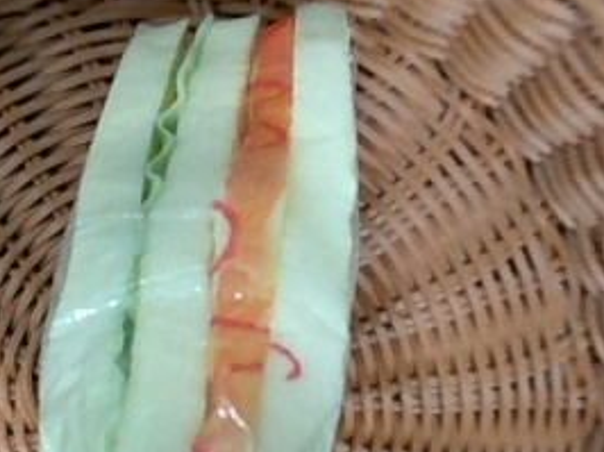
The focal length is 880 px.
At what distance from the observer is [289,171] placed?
6.12 inches

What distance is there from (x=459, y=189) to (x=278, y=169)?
0.079 metres

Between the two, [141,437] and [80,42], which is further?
[80,42]

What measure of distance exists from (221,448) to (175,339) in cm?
1.9

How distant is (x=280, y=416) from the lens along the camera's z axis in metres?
0.136

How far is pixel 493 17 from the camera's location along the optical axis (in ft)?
0.626

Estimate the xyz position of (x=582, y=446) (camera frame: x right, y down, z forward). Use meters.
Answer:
(0.074, 0.058, 0.235)

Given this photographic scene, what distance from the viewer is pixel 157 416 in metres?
0.133

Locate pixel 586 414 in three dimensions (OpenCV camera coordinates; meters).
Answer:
(0.074, 0.049, 0.233)

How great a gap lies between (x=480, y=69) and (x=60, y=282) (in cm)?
11.0

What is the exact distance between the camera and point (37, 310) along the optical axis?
232mm

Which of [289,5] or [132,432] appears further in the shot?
[289,5]

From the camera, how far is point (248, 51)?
176 mm

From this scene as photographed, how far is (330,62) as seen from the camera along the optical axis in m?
0.174

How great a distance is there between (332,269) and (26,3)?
0.394 feet

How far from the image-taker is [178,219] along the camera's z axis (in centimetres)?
15.0

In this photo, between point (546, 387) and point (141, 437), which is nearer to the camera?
point (141, 437)

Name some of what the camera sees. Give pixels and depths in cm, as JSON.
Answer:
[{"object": "sandwich", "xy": [203, 355], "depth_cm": 13.8}]
